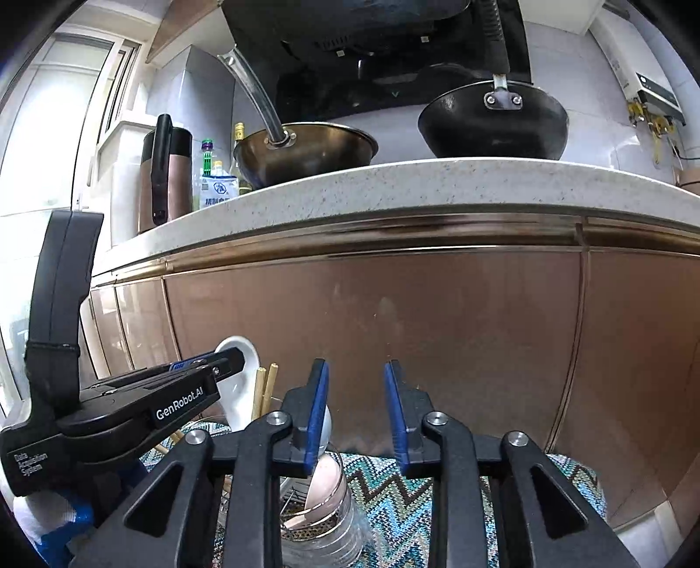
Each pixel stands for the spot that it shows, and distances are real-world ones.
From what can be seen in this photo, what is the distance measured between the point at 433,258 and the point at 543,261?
0.11 m

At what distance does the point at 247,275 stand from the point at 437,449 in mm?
288

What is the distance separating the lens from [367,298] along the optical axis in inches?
10.50

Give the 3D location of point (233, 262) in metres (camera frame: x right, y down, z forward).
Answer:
(-0.150, -0.043, 0.306)

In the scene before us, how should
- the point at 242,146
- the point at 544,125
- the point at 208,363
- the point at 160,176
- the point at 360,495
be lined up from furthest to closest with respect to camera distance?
the point at 242,146, the point at 160,176, the point at 544,125, the point at 360,495, the point at 208,363

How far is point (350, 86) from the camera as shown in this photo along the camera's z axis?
0.66 m

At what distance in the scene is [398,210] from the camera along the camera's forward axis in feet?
0.77

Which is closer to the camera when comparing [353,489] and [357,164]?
[353,489]

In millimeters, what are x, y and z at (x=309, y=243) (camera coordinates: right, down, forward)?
(-48, -56, 271)

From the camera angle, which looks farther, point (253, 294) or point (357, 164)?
point (357, 164)

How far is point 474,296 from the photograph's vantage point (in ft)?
0.78

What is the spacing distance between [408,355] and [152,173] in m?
0.54

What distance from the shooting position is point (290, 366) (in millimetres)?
314

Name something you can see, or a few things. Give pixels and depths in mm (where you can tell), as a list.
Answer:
- white spoon (238, 385): 184 mm
- pale blue spoon (326, 426)

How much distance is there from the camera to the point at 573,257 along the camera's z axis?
0.647 ft

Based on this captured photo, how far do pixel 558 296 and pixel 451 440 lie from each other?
0.23 meters

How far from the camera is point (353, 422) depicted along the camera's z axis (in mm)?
308

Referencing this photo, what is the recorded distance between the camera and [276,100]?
701 mm
